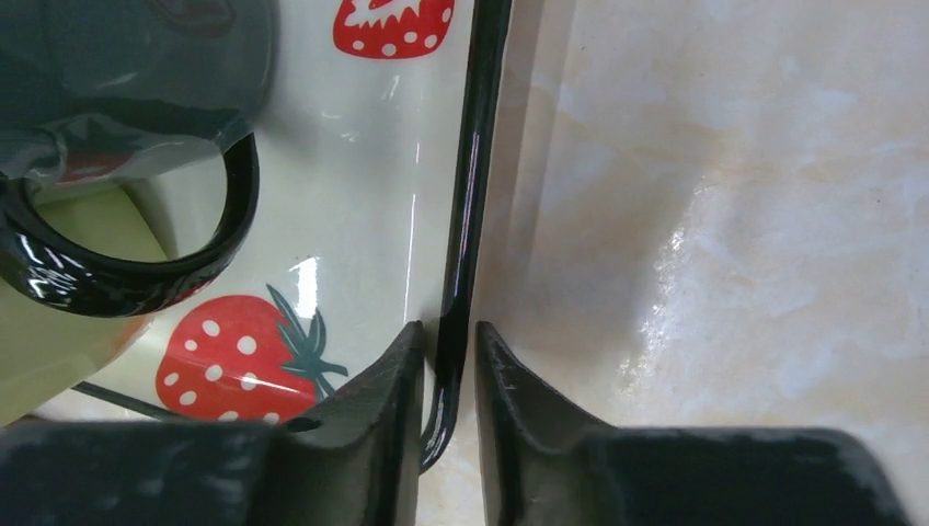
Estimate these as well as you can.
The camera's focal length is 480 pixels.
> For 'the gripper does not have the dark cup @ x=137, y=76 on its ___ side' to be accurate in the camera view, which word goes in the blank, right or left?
right
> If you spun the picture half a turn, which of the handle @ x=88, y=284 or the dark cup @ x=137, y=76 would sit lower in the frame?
the dark cup
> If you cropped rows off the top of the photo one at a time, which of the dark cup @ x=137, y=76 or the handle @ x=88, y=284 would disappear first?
the dark cup
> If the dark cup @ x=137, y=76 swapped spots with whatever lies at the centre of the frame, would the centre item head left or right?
left
